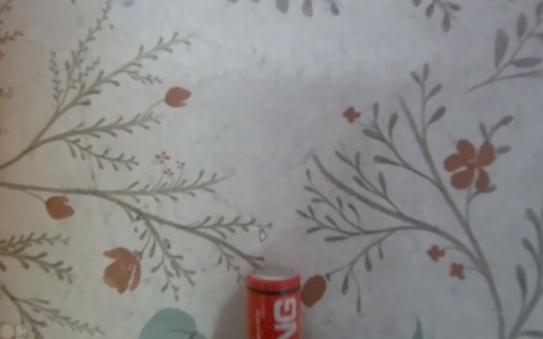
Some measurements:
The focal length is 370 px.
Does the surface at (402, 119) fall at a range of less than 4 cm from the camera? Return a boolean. false
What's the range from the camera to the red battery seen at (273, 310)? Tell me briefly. Estimated at 9 cm.
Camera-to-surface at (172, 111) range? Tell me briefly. The surface at (172, 111) sits about 10 cm away.
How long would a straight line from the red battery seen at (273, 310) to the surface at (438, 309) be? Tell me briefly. Roughly 4 cm in a straight line.
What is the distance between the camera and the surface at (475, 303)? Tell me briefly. Its depth is about 10 cm.
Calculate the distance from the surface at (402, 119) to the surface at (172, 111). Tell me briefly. Around 6 cm.
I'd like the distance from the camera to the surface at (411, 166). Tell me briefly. Maybe 10 cm.
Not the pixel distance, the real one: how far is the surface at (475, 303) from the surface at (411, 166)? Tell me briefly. Looks like 4 cm.
